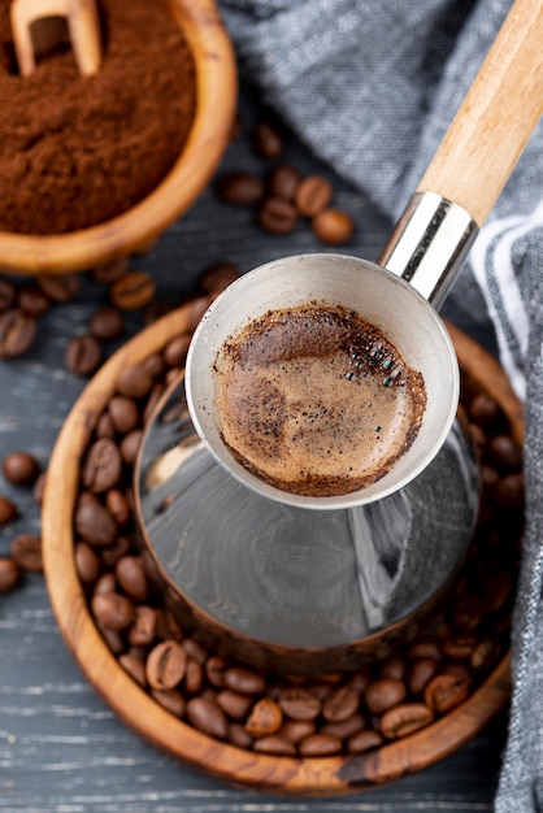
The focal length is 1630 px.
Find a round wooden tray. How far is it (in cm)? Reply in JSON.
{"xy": [156, 714], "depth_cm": 43.2}
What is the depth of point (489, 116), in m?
0.369
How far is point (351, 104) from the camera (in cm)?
50.5
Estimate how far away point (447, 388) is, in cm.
34.6
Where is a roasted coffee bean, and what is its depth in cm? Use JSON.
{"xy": [94, 521], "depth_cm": 44.8}
